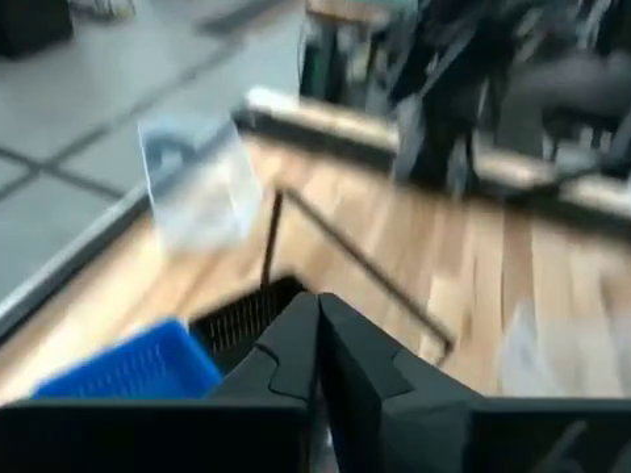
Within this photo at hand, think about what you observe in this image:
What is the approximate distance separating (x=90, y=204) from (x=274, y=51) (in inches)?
89.43

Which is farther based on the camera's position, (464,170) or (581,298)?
(464,170)

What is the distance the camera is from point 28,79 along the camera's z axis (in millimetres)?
2712

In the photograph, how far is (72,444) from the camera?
3.3cm

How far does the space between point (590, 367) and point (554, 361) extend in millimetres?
43

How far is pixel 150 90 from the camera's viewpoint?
2.81 metres

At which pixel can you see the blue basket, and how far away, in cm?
(130,368), 34.0 cm

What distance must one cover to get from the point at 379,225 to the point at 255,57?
10.490 feet

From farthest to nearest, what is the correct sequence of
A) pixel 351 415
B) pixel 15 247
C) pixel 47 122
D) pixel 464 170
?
pixel 47 122
pixel 15 247
pixel 464 170
pixel 351 415

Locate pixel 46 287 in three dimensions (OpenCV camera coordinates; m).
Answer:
(-0.313, 0.059, 0.470)

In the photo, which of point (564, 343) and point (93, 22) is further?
point (93, 22)

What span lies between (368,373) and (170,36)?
411.6cm

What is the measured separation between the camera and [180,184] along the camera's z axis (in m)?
0.66

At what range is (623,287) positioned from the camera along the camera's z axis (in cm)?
62.7

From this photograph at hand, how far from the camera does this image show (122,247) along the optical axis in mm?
541

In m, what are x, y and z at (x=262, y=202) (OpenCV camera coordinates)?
(-0.084, -0.052, 0.655)

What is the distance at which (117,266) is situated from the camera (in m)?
0.52

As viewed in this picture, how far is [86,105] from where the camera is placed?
255.9cm
